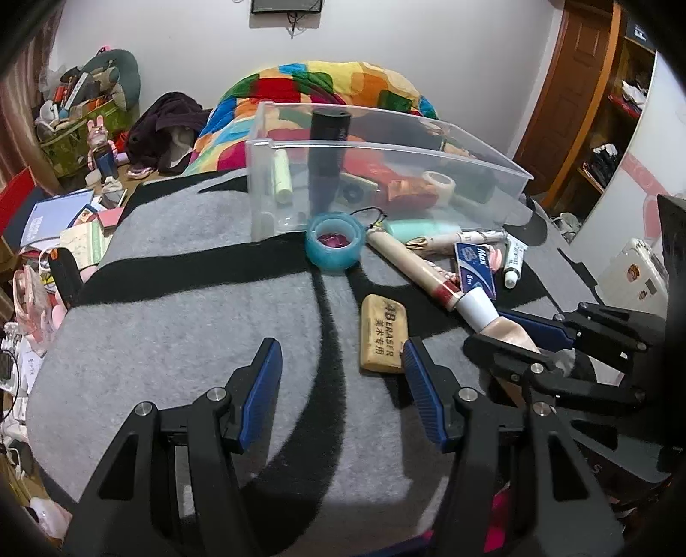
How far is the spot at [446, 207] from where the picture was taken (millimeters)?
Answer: 207 mm
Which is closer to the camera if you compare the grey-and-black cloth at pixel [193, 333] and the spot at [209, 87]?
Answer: the grey-and-black cloth at pixel [193, 333]
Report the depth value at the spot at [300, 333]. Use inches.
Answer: 5.4 in
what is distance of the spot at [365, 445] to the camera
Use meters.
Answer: 0.098 m
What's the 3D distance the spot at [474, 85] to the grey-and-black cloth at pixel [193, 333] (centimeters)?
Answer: 228.0 cm
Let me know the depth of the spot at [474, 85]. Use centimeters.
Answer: 144.3 cm
